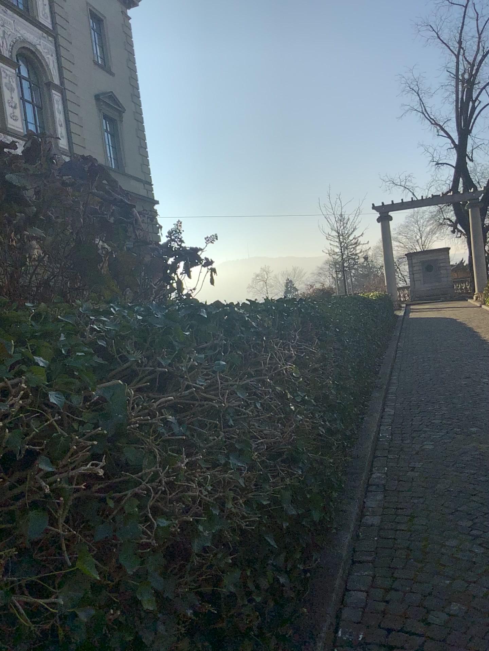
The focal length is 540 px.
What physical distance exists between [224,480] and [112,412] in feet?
2.04

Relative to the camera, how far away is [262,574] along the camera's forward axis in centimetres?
190

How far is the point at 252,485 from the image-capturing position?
2104 millimetres

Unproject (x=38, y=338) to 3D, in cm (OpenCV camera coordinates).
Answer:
(-52, 5, 137)

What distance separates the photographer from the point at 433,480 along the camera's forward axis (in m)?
4.08

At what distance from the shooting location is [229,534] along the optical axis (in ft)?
5.35

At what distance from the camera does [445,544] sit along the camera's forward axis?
3.13 metres

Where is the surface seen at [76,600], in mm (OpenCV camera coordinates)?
(-324, 547, 1050)

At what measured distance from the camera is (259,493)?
211cm

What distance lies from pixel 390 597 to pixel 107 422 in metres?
2.03

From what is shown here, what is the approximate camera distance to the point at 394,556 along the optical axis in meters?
3.06

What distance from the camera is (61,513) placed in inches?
43.4

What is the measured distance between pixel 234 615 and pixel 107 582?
0.71 meters

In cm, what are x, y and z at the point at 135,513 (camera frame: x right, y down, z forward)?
(-27, 49, 135)

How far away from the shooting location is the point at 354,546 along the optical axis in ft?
10.6
